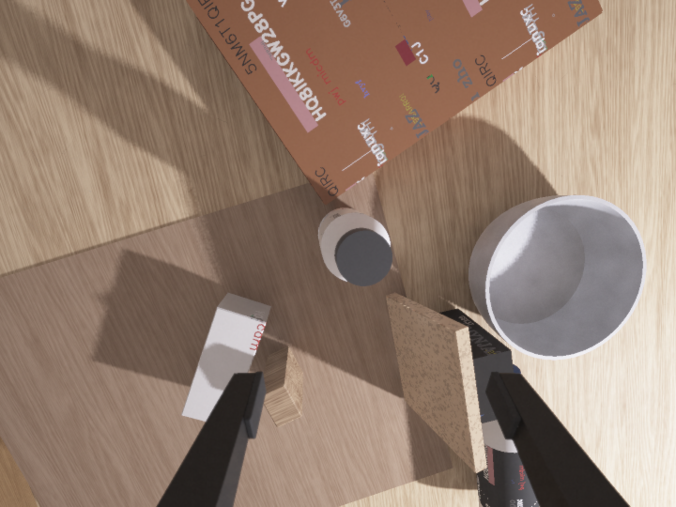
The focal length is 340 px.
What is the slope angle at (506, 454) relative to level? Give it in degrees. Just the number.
27
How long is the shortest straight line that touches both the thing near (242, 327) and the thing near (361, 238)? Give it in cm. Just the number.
6.4
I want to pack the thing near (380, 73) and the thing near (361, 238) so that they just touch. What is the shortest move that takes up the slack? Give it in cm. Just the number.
0.9
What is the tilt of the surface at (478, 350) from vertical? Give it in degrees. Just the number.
0
